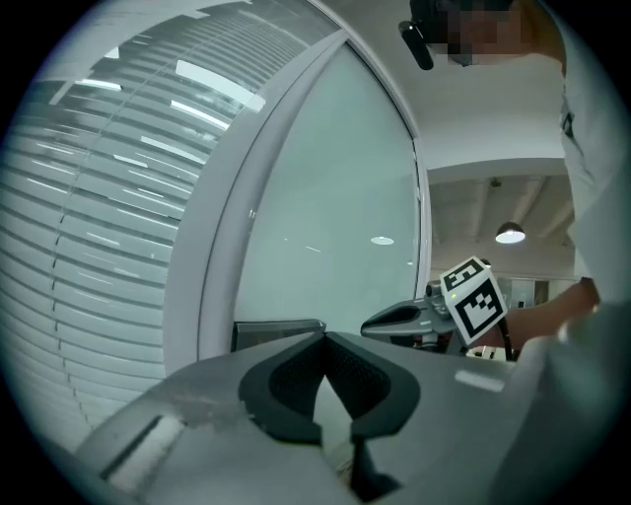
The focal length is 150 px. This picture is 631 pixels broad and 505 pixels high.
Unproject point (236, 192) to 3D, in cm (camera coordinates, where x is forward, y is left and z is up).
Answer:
(12.3, 7.6, 5.7)

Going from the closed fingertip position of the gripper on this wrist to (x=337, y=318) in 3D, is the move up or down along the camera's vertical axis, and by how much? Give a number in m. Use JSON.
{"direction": "down", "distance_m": 0.084}

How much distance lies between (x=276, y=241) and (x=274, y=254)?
0.064ft

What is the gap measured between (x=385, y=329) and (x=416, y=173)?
39.96 inches

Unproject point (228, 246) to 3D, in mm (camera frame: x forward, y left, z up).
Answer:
(121, 79, 7)

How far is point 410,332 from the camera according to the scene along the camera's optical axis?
15.8 centimetres

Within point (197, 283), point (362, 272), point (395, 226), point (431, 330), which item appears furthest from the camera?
point (395, 226)

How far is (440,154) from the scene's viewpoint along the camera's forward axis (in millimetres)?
825

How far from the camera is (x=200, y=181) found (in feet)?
0.332

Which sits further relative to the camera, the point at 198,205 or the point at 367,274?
the point at 367,274

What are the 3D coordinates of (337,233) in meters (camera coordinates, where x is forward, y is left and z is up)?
(0.293, -0.040, 0.041)

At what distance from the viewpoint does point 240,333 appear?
15.9 cm

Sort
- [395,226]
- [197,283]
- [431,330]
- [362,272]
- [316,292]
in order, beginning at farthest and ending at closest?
[395,226] > [362,272] > [316,292] > [431,330] > [197,283]

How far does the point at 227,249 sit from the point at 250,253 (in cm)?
5.7

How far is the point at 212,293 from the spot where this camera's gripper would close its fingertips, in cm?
10.0

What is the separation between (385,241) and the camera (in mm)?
449

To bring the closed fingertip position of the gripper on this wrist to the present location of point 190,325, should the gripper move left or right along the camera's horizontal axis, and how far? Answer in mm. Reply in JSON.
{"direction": "left", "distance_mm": 113}

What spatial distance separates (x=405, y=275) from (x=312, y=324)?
1.722ft

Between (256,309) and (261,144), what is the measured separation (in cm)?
20.1

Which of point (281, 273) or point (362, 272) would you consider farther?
point (362, 272)

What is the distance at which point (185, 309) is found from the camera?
0.093 meters

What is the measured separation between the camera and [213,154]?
10.6cm

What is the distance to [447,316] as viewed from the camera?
0.468 ft

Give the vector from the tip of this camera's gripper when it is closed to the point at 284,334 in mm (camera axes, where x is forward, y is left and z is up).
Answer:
(97, 58, -69)

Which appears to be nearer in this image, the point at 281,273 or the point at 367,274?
the point at 281,273

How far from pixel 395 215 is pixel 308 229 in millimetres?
422

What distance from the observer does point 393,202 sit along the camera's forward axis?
19.72 inches
